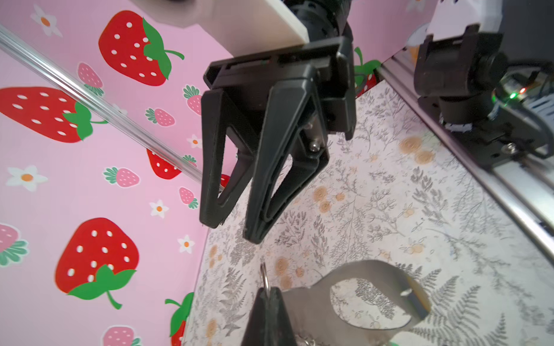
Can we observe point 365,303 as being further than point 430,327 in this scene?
Yes

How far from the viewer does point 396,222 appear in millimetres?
342

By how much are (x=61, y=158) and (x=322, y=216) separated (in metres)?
0.70

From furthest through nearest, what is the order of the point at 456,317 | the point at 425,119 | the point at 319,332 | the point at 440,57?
1. the point at 425,119
2. the point at 319,332
3. the point at 440,57
4. the point at 456,317

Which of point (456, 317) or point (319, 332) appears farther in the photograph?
point (319, 332)

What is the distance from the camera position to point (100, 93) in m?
0.63

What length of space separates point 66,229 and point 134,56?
460 mm

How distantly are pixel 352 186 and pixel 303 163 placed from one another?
1.095 feet

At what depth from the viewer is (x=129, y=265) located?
528 mm

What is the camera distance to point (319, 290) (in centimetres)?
36.0

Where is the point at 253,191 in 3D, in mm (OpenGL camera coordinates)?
(-13, -9, -103)

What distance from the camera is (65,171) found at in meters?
0.51

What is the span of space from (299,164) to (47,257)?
0.62m

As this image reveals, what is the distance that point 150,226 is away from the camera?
619 millimetres

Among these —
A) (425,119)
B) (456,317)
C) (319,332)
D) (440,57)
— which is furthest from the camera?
(425,119)

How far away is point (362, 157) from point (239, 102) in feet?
1.29

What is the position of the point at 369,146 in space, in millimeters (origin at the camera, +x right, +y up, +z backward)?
(211, 54, -467)

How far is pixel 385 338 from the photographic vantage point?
26.8cm

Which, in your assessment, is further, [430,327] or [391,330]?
[391,330]

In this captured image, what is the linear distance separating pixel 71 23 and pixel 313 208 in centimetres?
75.5

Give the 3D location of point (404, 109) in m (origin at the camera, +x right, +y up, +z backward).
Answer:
(0.283, 0.130, -0.460)

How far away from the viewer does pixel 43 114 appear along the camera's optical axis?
1.739 feet

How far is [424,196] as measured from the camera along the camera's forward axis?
0.34 metres
